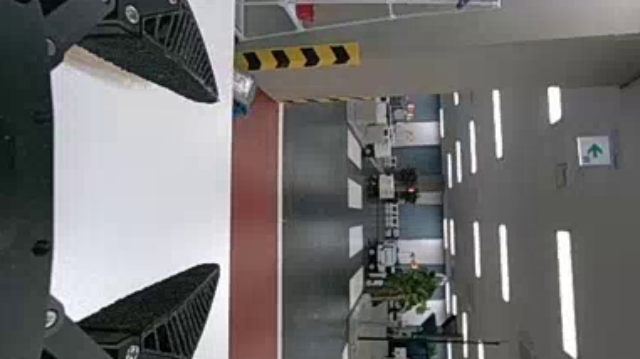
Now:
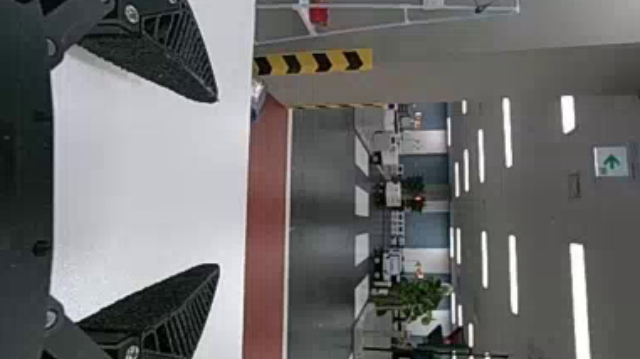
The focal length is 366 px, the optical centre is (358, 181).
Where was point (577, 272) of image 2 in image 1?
[563, 259]
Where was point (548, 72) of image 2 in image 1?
[532, 65]
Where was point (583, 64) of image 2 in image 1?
[565, 56]
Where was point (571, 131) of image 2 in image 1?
[557, 122]
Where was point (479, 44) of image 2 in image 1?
[463, 38]
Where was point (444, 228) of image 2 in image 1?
[438, 220]
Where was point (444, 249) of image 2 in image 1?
[438, 240]
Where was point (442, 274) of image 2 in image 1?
[437, 264]
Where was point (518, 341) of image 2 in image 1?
[509, 328]
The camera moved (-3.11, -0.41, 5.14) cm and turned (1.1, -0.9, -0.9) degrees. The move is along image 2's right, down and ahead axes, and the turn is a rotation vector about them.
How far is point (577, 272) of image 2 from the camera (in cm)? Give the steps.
Match in image 1: (563, 259)
Lens distortion: small
Corrected for the turn = (563, 259) rotated by (-1.1, 0.9, 0.9) degrees = (570, 270)
Shift in x = 570 - 577 = -7 px, too small to triangulate
Estimated depth ~ 365.9 cm
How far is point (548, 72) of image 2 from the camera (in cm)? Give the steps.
Match in image 1: (532, 65)
Lens distortion: small
Corrected for the turn = (532, 65) rotated by (-1.1, 0.9, 0.9) degrees = (540, 75)
Shift in x = 540 - 548 = -8 px, too small to triangulate
Estimated depth ~ 228.1 cm
